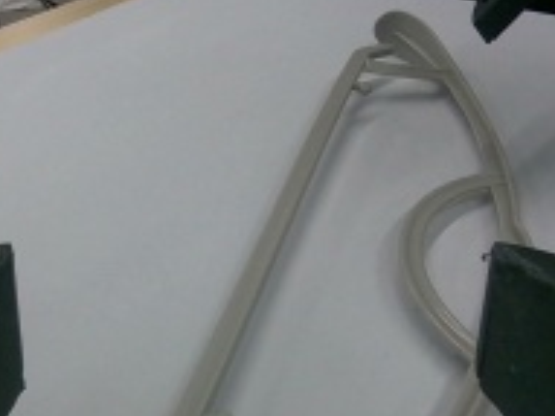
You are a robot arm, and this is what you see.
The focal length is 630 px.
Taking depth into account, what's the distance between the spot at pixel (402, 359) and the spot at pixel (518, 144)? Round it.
17 centimetres
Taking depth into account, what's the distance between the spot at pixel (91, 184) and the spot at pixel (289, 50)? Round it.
19 centimetres
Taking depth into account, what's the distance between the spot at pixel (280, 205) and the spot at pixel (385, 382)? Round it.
11 centimetres
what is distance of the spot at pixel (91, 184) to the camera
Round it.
31 centimetres
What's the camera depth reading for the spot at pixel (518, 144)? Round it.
35 centimetres
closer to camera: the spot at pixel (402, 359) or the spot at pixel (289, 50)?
The spot at pixel (402, 359)
